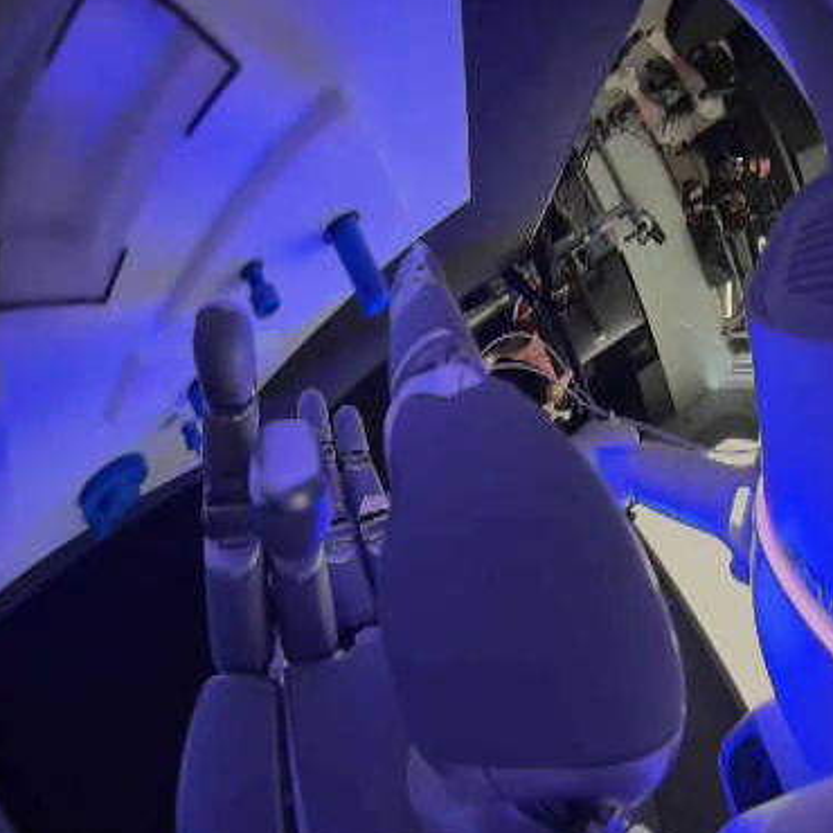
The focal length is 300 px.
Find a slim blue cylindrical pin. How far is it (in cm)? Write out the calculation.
Location: (345, 235)
Endpoints: (338, 219), (383, 310)
Apparent span = √((383 − 338)² + (310 − 219)²) = 102 px
Physical span ≈ 4.7 cm
Depth = focal length × physical span ÷ apparent span = 300 × 4.7 ÷ 102 = 13.8 cm
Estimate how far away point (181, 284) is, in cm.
9.2
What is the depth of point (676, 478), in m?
0.375
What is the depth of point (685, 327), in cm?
220.3
